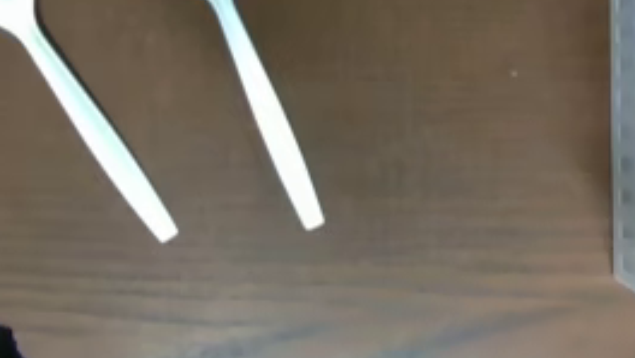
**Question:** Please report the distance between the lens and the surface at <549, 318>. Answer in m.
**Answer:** approx. 0.33 m

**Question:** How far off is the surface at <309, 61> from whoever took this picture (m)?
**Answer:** approx. 0.32 m

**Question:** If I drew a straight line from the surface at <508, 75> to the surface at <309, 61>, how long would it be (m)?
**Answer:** approx. 0.08 m

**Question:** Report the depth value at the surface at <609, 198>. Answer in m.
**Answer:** approx. 0.33 m

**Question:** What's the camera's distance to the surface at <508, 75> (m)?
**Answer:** approx. 0.32 m

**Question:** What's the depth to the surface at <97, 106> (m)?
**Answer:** approx. 0.32 m

